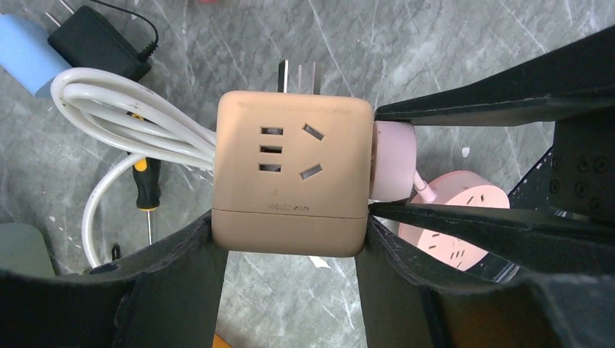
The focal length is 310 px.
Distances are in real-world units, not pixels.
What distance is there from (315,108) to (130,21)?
0.199 m

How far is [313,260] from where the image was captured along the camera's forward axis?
0.994 feet

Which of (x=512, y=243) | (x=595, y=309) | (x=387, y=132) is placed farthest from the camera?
(x=387, y=132)

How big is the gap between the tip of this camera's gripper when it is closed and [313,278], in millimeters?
179

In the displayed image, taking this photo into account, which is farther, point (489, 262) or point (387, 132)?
point (489, 262)

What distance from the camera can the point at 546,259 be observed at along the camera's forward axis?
3.57 inches

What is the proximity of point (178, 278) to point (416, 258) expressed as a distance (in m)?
0.067

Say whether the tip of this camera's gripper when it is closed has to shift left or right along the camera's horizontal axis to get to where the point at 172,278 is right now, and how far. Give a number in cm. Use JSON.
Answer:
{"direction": "left", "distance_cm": 3.0}

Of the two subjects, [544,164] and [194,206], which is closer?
[194,206]

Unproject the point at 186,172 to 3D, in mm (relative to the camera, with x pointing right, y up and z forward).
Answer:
(-101, 3, 262)

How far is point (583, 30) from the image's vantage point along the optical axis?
0.959 ft

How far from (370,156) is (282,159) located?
0.107ft

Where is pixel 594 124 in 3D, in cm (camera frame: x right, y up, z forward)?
(10.8, 1.9, 11.6)

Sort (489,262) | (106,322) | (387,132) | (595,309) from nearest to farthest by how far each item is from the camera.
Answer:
(595,309) < (106,322) < (387,132) < (489,262)

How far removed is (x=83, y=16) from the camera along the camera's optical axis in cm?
20.2

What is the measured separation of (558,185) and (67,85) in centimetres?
23.8

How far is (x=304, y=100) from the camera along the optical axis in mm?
112

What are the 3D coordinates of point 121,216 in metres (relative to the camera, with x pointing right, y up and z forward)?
(-0.156, -0.034, 0.262)

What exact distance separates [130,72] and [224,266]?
0.161 meters

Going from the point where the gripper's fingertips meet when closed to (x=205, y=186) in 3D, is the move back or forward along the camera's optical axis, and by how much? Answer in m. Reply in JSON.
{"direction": "forward", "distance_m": 0.118}

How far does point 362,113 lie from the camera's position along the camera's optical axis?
11.2cm

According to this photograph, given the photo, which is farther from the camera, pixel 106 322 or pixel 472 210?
pixel 472 210

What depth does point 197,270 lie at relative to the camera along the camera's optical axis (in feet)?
0.334

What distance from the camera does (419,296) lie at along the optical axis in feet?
0.207

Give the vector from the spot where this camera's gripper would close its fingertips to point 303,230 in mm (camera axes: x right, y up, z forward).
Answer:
(5, -2, -40)

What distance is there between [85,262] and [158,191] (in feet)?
0.295

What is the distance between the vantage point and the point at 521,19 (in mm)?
279
